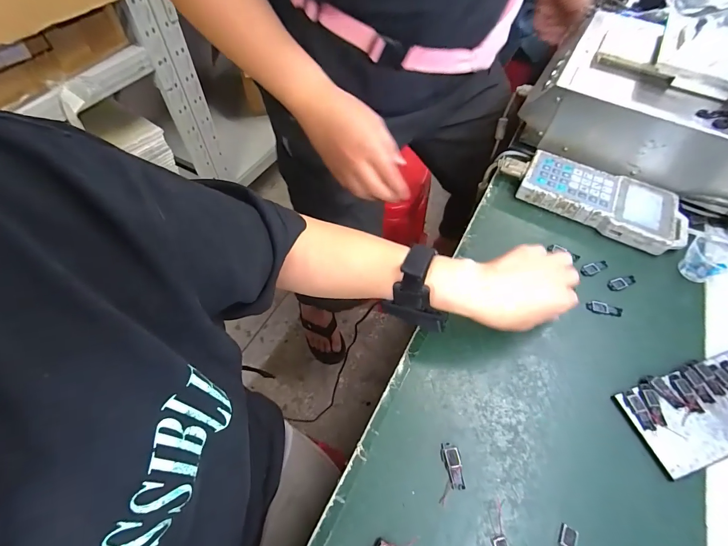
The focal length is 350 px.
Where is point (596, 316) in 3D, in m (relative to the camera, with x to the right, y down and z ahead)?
(0.278, 0.053, 0.419)

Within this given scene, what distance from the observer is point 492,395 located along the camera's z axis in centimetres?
36.4

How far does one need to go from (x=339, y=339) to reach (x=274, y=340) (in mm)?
216

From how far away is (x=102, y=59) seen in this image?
2.368 feet

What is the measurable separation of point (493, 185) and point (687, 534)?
44.5cm

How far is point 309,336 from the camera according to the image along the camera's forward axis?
43.19 inches

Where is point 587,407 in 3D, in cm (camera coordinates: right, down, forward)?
(23.2, 14.1, 36.4)

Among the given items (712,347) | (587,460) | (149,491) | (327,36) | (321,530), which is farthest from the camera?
(327,36)

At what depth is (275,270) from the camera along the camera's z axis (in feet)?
1.06

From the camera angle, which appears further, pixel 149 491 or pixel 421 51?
pixel 421 51

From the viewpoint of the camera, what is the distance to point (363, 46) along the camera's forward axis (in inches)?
18.56

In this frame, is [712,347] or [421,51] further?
[421,51]

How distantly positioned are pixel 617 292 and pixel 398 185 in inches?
12.11

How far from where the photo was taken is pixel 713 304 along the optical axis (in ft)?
1.42

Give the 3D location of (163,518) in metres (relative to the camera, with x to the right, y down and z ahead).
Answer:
(-0.127, 0.156, 0.223)

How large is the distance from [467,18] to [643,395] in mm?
478

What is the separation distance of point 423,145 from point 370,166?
37.2 cm

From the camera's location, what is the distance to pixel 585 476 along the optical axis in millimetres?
329

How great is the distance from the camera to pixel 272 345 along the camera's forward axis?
113.3 cm

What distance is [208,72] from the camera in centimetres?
137.2

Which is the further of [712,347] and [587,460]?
[712,347]

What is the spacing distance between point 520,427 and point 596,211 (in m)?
0.32

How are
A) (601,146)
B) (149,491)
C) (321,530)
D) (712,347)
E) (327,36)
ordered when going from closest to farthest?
1. (149,491)
2. (321,530)
3. (712,347)
4. (327,36)
5. (601,146)
